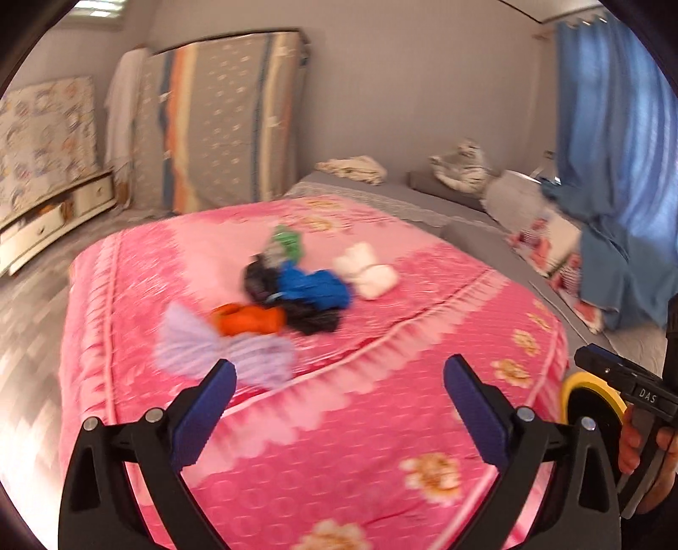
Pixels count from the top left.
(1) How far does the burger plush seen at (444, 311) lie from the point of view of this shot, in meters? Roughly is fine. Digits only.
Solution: Not in this picture
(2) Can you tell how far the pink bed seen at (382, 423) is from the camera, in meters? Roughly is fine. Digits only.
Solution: 0.2
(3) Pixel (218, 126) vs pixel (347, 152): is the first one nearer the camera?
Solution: Yes
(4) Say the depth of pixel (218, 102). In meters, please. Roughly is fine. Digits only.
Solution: 1.5
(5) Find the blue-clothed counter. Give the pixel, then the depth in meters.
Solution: No blue-clothed counter visible
